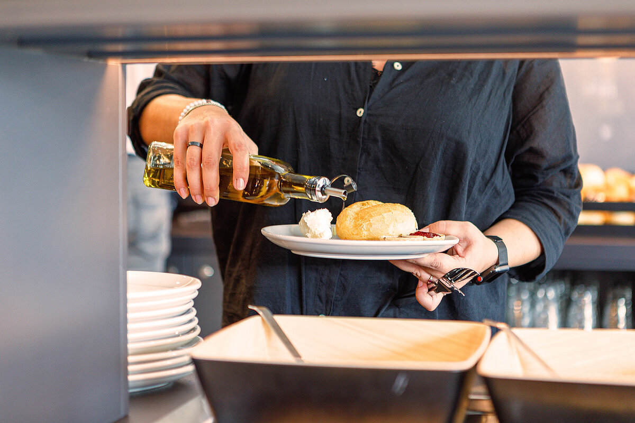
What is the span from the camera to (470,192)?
1.09 m

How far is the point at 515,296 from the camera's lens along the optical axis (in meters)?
2.44

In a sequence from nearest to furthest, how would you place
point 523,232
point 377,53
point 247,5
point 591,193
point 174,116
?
point 247,5 → point 377,53 → point 174,116 → point 523,232 → point 591,193

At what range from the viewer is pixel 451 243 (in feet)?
2.50

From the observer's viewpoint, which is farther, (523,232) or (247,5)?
(523,232)

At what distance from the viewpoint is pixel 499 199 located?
113cm

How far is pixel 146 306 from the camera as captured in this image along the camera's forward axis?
648 mm

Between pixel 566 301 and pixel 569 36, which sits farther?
pixel 566 301

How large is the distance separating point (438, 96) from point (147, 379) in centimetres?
72

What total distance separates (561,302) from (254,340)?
2329 millimetres

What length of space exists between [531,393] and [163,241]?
8.83 ft

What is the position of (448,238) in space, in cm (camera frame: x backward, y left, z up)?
(-84, -20, -4)

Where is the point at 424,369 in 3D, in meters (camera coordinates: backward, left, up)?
(-0.38, -0.07, -0.11)

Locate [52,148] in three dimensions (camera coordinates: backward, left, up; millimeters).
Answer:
(-537, 264, 63)

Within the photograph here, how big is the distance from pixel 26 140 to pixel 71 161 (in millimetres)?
51

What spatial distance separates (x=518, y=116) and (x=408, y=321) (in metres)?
0.73

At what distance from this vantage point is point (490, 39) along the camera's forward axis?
1.36 ft

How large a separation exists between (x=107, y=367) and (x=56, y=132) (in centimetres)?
26

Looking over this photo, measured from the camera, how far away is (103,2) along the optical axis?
1.26 ft

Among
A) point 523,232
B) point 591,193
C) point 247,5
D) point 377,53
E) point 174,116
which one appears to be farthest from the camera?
point 591,193

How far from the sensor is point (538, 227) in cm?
105

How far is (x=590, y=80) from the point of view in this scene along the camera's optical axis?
310 centimetres
